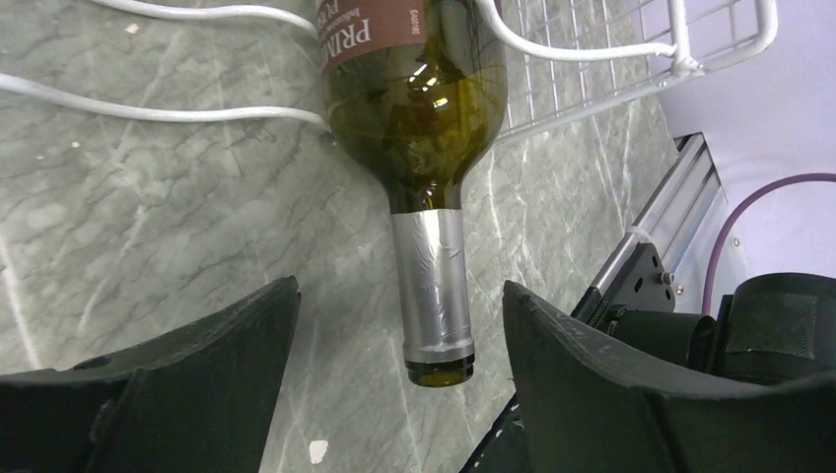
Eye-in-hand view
<question>Which way, left or right, should you tell someone standing in front of the camera and facing it to turn so the rack at (718, 32) is straight ahead?</question>
<answer>left</answer>
<question>Sweeping your eyes across from the right edge, would the rack at (718, 32) be seen after or before the midpoint?</question>
<answer>before</answer>
